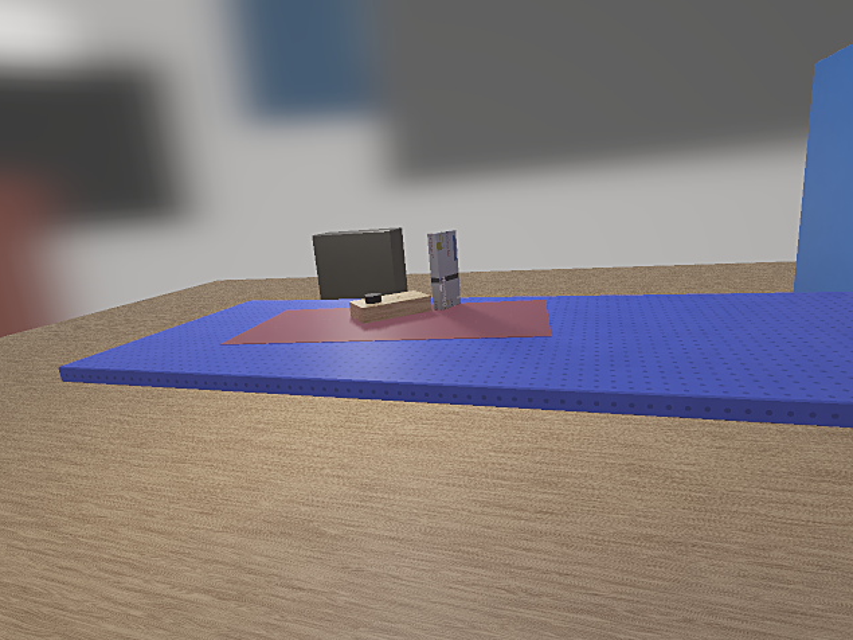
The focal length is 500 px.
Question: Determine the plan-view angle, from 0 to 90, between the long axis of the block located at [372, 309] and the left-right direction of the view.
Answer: 26 deg.

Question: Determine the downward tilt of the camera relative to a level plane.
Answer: 14 deg.

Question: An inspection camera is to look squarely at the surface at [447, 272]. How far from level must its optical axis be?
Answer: 0 deg.

